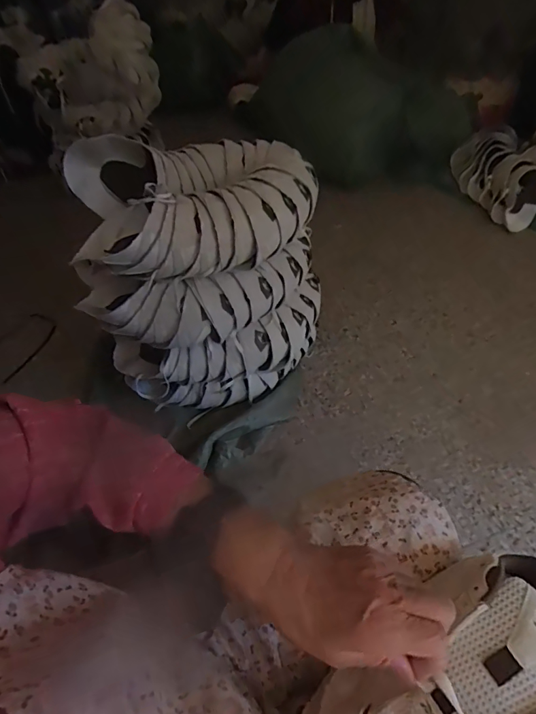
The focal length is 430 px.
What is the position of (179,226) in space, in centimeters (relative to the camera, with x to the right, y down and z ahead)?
(-14.6, -21.5, 71.4)

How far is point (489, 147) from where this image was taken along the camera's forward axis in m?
1.56

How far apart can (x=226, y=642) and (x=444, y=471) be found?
2.185 ft

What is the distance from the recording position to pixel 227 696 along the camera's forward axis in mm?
287

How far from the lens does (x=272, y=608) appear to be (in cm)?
29.8

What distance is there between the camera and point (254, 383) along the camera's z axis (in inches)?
38.68

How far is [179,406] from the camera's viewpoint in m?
1.01

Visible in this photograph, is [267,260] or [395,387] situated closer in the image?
[267,260]

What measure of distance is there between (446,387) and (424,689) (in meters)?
0.81

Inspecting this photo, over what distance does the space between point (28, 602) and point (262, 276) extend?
646mm

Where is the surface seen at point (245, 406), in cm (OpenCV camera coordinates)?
(-5.4, 11.6, 102.2)

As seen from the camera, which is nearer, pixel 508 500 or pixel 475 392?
pixel 508 500

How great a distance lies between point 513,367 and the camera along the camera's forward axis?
3.473ft

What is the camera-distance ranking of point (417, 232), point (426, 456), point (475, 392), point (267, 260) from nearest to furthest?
point (267, 260)
point (426, 456)
point (475, 392)
point (417, 232)

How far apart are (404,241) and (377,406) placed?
2.248ft

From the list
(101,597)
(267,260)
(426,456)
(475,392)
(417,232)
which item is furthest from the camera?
(417,232)

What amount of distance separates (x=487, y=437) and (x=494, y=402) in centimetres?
10.4

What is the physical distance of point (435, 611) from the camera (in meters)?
0.29

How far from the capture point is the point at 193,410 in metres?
1.02

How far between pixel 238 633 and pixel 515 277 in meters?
1.30

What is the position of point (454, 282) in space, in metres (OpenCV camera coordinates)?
(0.555, -0.221, 1.292)

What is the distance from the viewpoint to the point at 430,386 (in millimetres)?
1038
